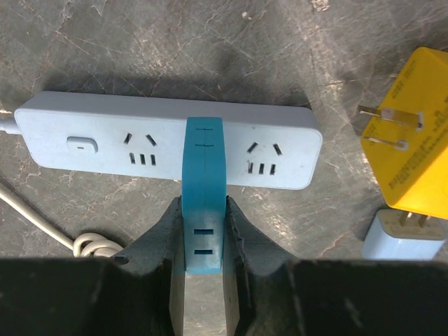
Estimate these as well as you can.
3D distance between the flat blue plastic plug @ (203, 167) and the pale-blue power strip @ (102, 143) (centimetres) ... 8.8
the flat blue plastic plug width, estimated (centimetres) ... 1.6
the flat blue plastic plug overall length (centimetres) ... 6.9
